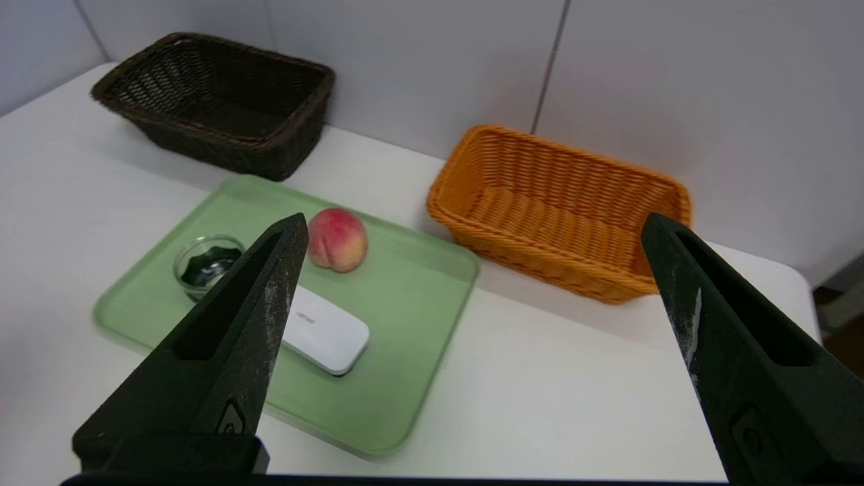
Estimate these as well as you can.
- Longest visible extent of the dark brown basket at column 223, row 98 (cm)? Answer in a sentence.
- The real-world length of the dark brown basket at column 223, row 98 comes to approximately 30.1 cm.
- If you measured from the camera, would the orange basket at column 544, row 204 or the peach at column 337, row 231 be closer? Answer in a sentence.
- From the camera's viewpoint, the closer of the orange basket at column 544, row 204 and the peach at column 337, row 231 is the peach.
- Please report the distance between the lens and the green tray at column 406, row 291. (Unit: cm) Answer in a sentence.
- The distance from the camera to the green tray at column 406, row 291 is 51.8 cm.
